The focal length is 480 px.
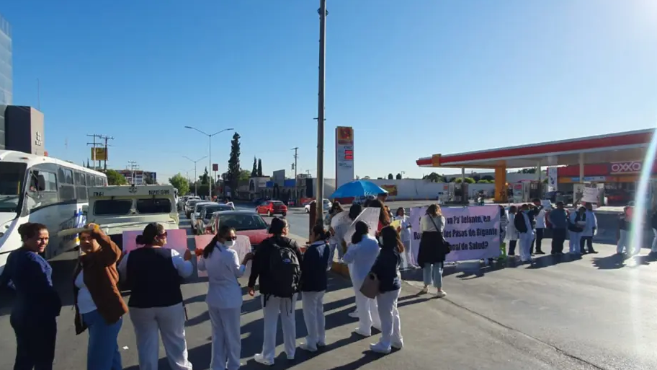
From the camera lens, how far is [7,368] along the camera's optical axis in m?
5.31

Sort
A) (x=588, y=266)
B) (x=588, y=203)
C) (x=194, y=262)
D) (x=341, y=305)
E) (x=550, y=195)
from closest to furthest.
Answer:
(x=194, y=262), (x=341, y=305), (x=588, y=266), (x=588, y=203), (x=550, y=195)

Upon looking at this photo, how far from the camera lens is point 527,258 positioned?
13931 millimetres

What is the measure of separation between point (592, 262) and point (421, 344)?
30.2 feet

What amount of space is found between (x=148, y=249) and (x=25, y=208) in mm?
7089

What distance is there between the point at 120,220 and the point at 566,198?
45561 mm

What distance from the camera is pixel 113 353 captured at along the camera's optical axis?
412cm

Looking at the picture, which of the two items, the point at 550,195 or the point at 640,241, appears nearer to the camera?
the point at 640,241

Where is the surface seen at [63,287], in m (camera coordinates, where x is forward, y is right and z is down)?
(9.87, -5.73, 2.22)

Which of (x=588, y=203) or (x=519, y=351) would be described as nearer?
(x=519, y=351)

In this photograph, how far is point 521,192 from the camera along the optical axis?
4905 centimetres

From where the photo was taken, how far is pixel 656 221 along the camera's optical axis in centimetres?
1572

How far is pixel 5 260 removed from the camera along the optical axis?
8.52 metres

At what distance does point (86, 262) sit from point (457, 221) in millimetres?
10471

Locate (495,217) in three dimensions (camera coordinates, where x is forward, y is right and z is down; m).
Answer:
(13.23, 4.40, 0.88)

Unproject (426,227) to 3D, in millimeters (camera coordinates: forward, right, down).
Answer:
(9458, 1858, 827)

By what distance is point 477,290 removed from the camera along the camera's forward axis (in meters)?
9.96

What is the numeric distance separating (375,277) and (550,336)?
9.16ft

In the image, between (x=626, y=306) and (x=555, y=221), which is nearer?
(x=626, y=306)

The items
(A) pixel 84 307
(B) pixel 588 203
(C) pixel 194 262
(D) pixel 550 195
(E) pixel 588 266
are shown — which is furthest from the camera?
(D) pixel 550 195

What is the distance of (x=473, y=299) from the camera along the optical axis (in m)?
9.11

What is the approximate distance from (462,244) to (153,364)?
9.81 meters

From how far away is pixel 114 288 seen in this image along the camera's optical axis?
160 inches
